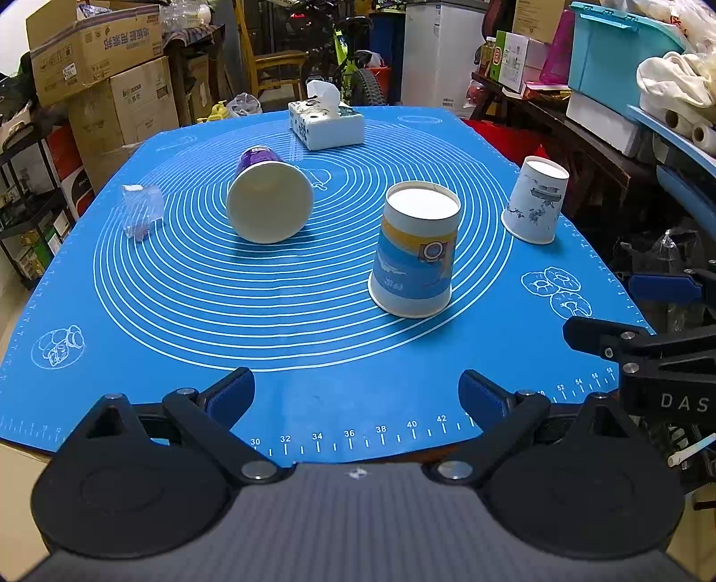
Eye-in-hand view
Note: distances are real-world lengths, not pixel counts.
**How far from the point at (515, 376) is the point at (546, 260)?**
about 154 mm

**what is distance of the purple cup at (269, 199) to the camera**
about 288 mm

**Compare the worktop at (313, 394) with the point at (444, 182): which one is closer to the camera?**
the worktop at (313, 394)

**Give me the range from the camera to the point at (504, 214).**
about 345 mm

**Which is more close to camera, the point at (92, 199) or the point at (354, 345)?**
the point at (354, 345)

